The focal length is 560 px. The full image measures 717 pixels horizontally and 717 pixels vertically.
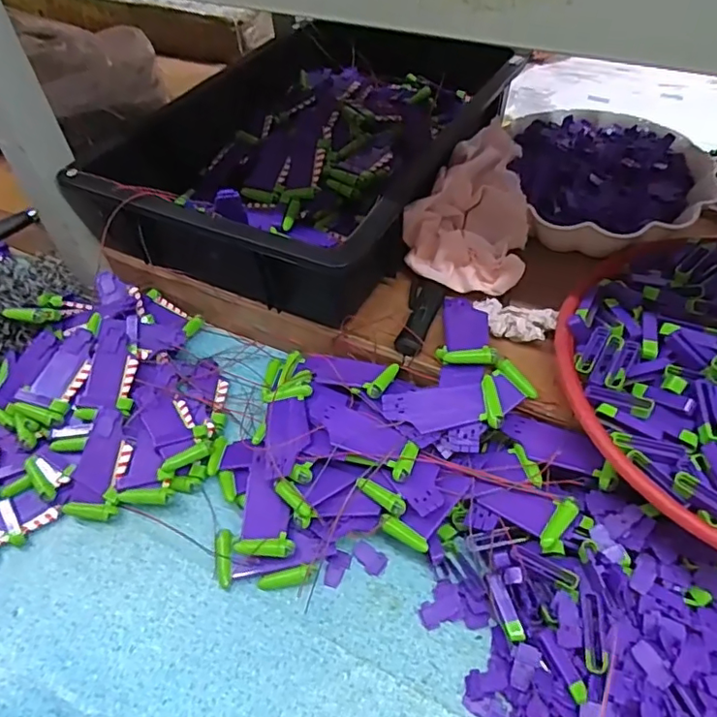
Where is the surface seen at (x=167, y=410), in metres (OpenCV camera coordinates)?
(-0.167, 0.045, 0.487)

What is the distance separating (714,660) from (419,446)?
232 mm

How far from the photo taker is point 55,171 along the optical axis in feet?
1.677

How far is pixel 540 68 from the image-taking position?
97.5cm

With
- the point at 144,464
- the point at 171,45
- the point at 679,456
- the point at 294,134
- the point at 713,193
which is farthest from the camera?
the point at 171,45

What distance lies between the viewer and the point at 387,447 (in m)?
0.424

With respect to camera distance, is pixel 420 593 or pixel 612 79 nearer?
pixel 420 593

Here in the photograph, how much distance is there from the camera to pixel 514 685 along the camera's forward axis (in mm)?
356

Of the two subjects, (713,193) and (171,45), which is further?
(171,45)

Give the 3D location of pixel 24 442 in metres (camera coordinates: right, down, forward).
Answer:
(-0.287, 0.072, 0.479)

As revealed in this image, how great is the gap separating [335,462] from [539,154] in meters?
0.362

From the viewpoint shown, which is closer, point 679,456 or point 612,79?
point 679,456

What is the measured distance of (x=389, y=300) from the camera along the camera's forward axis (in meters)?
0.519

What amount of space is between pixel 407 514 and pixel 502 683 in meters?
0.121

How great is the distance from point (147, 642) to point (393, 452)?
0.220m

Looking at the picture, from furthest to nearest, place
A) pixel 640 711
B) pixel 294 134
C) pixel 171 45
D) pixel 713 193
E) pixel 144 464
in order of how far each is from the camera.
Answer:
pixel 171 45, pixel 294 134, pixel 713 193, pixel 144 464, pixel 640 711

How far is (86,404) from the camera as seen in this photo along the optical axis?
48.3 centimetres

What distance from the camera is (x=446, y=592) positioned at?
1.310ft

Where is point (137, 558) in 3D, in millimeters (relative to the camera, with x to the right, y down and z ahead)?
(-172, 156, 434)

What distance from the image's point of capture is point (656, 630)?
1.179ft

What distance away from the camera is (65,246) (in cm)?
58.9

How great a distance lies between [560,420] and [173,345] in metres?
0.354

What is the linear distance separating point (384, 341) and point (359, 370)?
0.107ft
